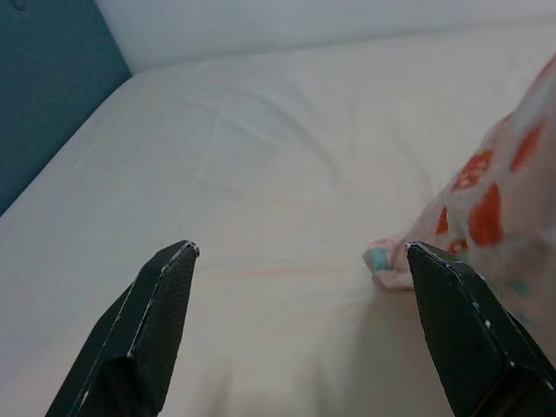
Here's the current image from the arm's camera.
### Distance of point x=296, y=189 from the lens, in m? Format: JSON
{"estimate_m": 0.468}

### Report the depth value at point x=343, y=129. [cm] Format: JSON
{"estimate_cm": 53.3}

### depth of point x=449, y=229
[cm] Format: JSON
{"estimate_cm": 18.8}

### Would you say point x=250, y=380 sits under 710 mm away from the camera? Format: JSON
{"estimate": true}

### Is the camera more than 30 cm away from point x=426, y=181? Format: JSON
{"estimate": true}

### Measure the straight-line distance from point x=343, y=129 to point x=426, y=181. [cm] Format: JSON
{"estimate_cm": 16.2}

